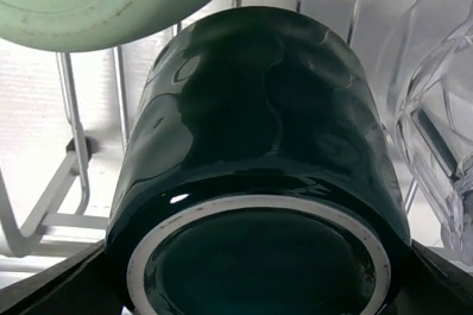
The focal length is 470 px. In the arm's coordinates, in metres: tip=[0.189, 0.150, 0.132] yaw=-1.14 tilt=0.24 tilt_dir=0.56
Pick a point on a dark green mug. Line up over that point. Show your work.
Dark green mug: at (258, 239)
Going straight down, the gripper lands at: (260, 246)
Gap right in the image ≈ 0.002 m
Gap up in the image ≈ 0.028 m
Image right, in the arm's axes = (cos(yaw), sin(yaw)) = (cos(-1.14), sin(-1.14)) = (0.418, -0.909)
Image up, in the arm's axes = (-sin(yaw), cos(yaw)) = (0.909, 0.418)
Move = gap right × image right + gap up × image up = 0.002 × (0.418, -0.909) + 0.028 × (0.909, 0.418) = (0.026, 0.010) m
Target = tip + move = (0.189, 0.150) + (0.026, 0.010) = (0.215, 0.160) m
Length of the move = √(0.026² + 0.010²) = 0.028 m
Lined up already (within 0.02 m)? 0.028 ≥ 0.02, so no
